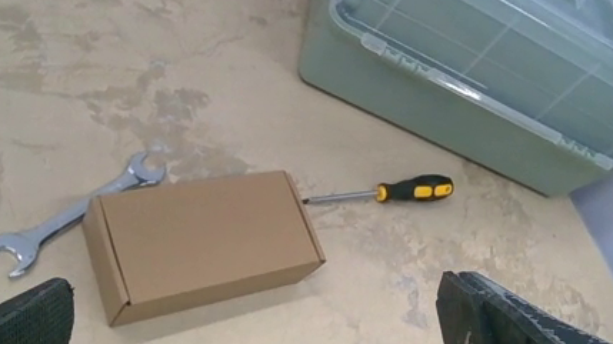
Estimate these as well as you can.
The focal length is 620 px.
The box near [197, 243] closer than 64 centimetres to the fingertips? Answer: Yes.
